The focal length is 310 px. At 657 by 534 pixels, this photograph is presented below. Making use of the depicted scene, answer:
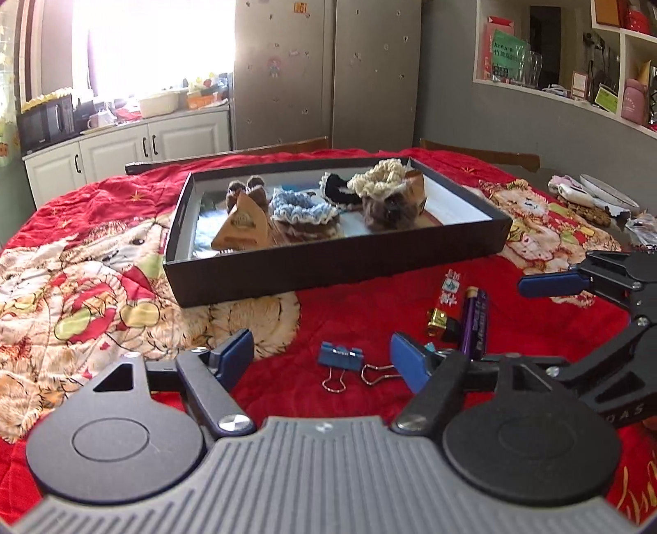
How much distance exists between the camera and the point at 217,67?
153.3 cm

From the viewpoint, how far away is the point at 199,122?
1.42 metres

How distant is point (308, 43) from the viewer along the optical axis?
1.08 m

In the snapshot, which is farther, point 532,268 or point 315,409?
point 532,268

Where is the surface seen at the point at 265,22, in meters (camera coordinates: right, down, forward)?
(-0.248, -0.994, 0.969)

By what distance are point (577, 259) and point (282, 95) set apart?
1250mm

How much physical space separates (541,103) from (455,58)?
0.52 m

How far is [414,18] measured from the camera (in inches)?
44.19

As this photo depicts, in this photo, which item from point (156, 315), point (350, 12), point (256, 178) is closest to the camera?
point (156, 315)

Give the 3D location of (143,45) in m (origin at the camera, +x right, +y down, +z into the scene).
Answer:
(-1.198, -1.423, 1.366)

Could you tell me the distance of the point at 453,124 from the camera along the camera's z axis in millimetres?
1270

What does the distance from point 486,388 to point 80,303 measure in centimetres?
28.8

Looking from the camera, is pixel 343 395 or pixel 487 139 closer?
pixel 343 395

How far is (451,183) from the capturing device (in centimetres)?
35.5

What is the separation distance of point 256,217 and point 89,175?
5.693 feet

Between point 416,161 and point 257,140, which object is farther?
point 257,140

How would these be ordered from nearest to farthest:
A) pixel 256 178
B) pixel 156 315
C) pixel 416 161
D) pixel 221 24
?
pixel 156 315 < pixel 256 178 < pixel 416 161 < pixel 221 24

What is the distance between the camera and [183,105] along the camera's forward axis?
1.50 m

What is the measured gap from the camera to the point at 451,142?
1.32 meters

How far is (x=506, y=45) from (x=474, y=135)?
0.46m

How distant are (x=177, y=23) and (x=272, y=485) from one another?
7.466 feet

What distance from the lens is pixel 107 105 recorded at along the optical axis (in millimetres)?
1327

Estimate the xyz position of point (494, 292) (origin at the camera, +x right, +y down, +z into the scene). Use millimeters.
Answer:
(144, 27, 232)
